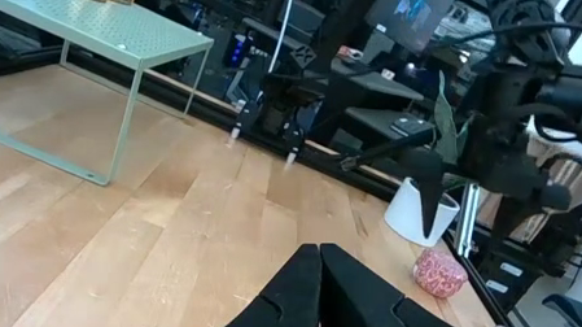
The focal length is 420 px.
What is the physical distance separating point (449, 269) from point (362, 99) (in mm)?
732

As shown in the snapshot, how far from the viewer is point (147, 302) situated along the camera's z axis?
0.996 feet

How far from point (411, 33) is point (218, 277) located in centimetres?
113.0

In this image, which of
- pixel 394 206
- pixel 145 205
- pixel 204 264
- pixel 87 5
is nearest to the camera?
pixel 204 264

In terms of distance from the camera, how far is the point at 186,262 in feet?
1.198

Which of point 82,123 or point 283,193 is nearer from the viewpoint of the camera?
point 82,123

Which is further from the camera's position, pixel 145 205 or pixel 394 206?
pixel 394 206

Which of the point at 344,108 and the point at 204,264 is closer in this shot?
the point at 204,264

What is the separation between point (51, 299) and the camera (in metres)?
0.268

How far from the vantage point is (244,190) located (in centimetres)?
55.8

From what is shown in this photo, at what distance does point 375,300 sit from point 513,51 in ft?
1.555

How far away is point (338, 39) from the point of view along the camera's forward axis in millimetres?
685

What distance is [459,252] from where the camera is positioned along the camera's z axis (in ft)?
2.167

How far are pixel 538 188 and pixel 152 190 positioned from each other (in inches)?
16.73

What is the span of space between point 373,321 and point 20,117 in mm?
518

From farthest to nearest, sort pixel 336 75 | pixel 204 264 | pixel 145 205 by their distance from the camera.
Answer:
pixel 336 75 > pixel 145 205 > pixel 204 264

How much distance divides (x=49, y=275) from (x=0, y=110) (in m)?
0.273

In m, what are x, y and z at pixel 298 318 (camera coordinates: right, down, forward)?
(0.001, 0.024, 0.064)

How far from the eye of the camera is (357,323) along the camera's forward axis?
6.8 cm

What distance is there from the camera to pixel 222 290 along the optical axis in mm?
354

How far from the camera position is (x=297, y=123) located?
764mm

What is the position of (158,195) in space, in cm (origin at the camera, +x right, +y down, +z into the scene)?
(-14.3, 3.5, 44.9)

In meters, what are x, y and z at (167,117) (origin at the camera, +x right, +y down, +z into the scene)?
(-0.199, -0.074, 0.676)
